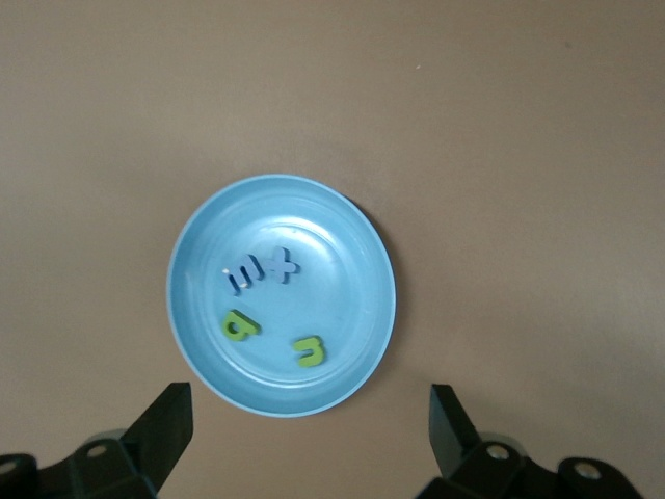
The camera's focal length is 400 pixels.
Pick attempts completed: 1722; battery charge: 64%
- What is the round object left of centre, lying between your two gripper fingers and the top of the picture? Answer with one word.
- Plate
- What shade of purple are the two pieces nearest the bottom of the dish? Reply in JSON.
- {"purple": false, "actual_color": "green"}
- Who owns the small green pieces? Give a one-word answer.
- Unknown
- The blue plate at (198, 313): still ahead of the fingertips after they advance 30 cm in the direction they face?
- No
- Work out how far left or right the blue plate at (198, 313) is from the claw.
- Left: 11.3 cm
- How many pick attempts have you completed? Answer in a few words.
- 1722 pick attempts
